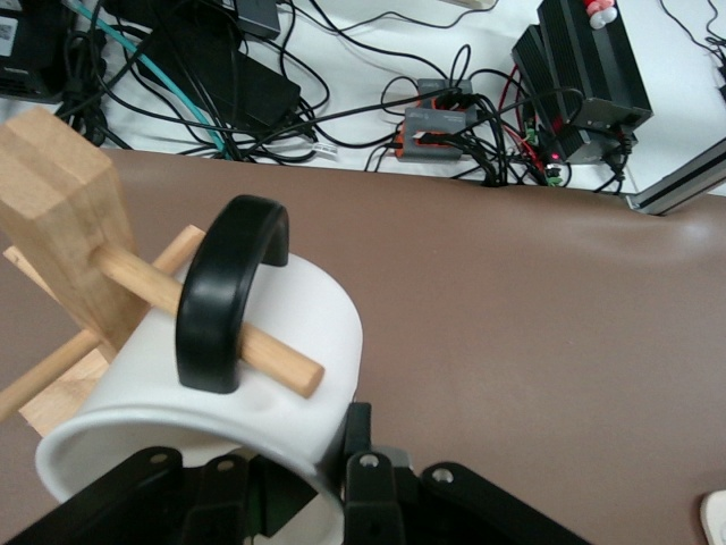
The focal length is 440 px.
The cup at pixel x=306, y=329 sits 14.7 centimetres from the camera.
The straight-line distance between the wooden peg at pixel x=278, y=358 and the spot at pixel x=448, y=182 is 52.8 centimetres.
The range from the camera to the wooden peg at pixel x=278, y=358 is 12.7 centimetres.
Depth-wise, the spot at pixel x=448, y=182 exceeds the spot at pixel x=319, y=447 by 48.4 centimetres.
